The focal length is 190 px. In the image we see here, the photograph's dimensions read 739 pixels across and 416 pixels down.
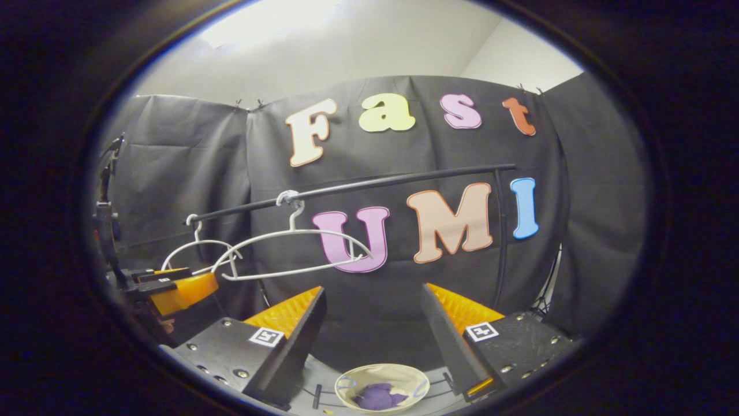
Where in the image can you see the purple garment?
(378,397)

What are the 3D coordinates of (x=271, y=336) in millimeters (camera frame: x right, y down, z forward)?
(-51, 72, 63)

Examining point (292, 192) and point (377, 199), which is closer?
point (292, 192)

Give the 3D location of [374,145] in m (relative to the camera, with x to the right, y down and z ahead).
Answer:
(0.016, -0.307, 0.705)

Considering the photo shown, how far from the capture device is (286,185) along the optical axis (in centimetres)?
73.7

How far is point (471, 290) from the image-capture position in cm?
65.9

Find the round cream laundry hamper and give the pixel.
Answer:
(353, 381)

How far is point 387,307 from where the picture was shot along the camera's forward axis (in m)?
0.703

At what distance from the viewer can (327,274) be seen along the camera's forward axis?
720mm

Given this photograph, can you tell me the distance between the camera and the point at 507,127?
636 mm

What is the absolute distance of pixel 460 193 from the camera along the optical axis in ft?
2.127

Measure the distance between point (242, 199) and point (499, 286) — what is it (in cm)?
95.5

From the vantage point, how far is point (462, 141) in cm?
66.7

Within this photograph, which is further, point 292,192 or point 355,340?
point 355,340

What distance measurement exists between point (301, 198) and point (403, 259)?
48.5 cm

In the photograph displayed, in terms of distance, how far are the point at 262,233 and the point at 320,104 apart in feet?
2.389

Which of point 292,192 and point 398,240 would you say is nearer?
point 292,192

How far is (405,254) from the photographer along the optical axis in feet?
2.245

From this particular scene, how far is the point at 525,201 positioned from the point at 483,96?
65.0cm
